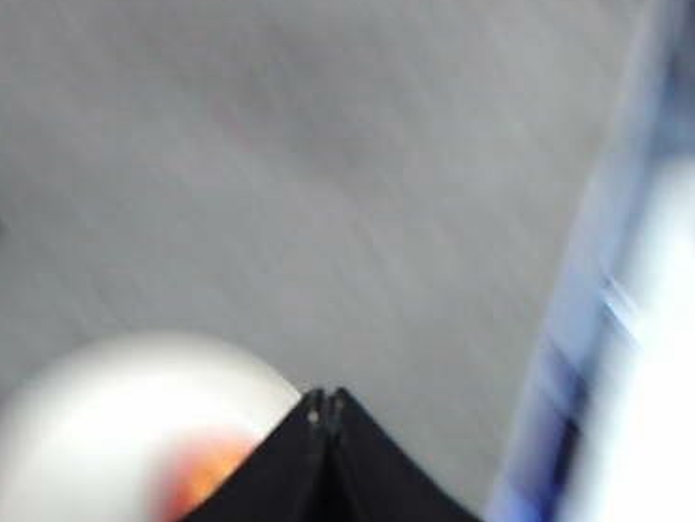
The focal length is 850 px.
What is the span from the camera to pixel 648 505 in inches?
17.70

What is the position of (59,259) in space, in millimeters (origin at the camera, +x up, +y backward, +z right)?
(1, -542, -184)

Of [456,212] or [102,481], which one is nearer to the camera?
[102,481]

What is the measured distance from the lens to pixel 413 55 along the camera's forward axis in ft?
2.10

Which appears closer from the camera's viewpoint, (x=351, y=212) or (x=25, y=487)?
(x=25, y=487)

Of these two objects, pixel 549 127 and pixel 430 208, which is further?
pixel 549 127

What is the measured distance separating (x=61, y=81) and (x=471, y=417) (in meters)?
0.39

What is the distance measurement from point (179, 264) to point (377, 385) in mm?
149

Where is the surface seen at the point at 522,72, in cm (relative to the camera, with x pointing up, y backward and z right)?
(13.8, -62.8, 12.8)

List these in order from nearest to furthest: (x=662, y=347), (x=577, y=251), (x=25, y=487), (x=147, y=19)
(x=25, y=487) < (x=662, y=347) < (x=577, y=251) < (x=147, y=19)

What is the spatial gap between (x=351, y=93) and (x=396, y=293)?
0.569ft

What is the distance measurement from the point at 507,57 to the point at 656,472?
321mm

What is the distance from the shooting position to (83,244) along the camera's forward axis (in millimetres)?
548

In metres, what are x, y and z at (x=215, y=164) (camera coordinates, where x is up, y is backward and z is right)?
(0.066, -0.584, -0.091)

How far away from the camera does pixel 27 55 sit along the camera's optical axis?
2.109 feet

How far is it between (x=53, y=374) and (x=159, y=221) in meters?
0.12

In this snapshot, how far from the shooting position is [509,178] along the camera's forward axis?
1.883 ft

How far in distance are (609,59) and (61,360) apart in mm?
437

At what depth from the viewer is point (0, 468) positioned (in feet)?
1.45

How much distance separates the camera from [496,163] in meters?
0.58

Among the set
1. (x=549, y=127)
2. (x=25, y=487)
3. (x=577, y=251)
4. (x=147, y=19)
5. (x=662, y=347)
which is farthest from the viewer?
(x=147, y=19)

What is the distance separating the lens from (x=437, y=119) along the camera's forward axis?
0.60 metres

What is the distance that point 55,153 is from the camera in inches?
23.23
